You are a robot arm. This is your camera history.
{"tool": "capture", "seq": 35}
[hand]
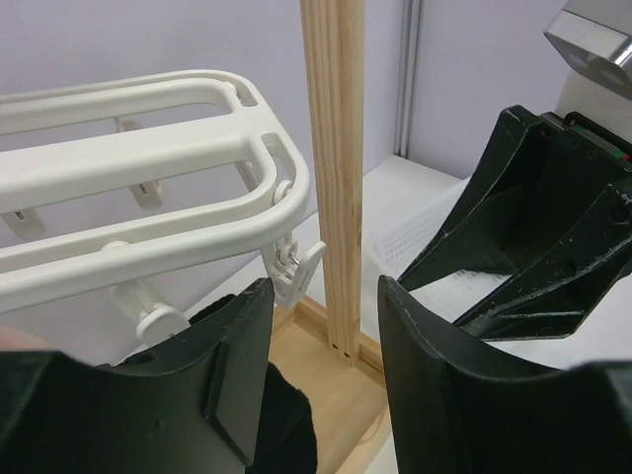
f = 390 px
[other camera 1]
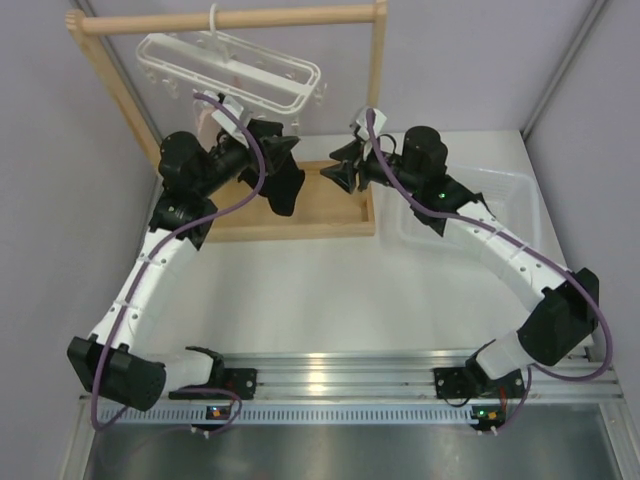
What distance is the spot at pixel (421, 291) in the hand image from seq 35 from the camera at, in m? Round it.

0.66

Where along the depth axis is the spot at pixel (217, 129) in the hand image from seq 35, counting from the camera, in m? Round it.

0.17

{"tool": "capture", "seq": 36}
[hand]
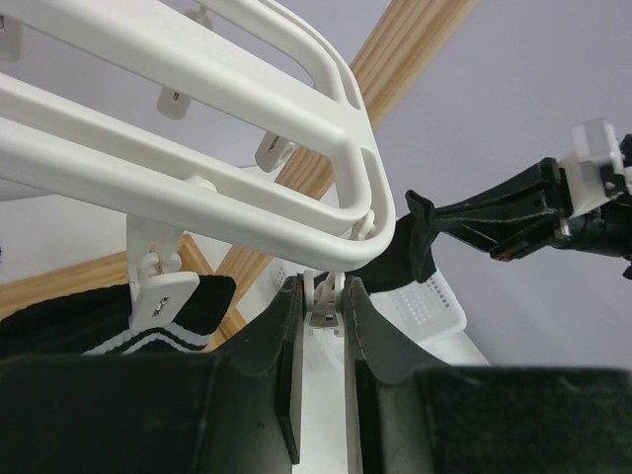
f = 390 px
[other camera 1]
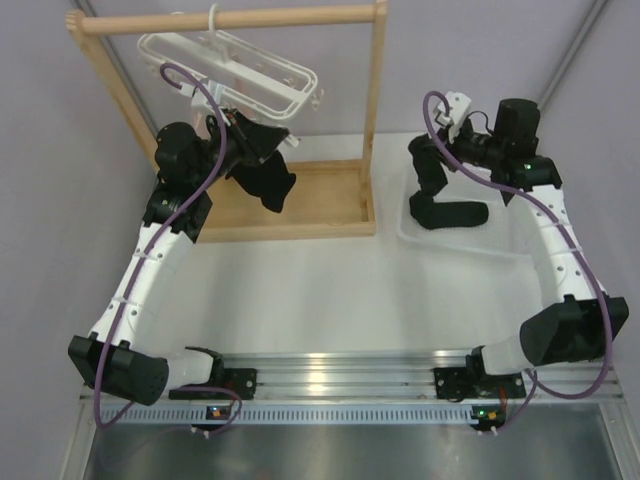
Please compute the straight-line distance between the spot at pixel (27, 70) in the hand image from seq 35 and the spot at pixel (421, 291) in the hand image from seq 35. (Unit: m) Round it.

0.60

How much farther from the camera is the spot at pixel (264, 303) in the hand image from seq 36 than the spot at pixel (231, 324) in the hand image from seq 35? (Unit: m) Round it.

0.54

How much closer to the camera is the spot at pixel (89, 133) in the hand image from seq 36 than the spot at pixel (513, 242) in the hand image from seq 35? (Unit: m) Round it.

0.16

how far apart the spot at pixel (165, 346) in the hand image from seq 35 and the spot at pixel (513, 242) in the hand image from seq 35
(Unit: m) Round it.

0.22

